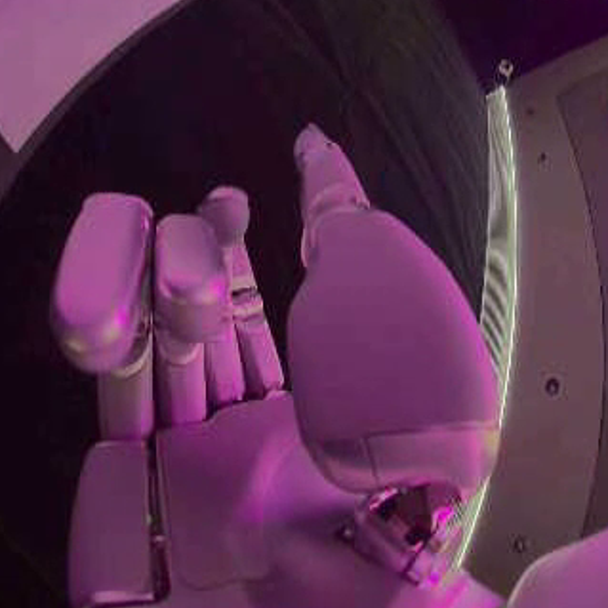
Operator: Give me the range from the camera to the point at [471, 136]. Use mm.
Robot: The point at [471, 136] sits about 1424 mm away.
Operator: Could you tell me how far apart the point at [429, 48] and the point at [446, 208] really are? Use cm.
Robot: ~92.7 cm
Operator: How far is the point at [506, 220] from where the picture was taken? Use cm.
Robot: About 152.9 cm.
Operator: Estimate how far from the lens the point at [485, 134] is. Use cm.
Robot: Its depth is about 163.9 cm.
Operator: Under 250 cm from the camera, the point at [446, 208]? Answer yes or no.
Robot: yes
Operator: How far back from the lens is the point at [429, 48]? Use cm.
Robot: 117.9 cm.
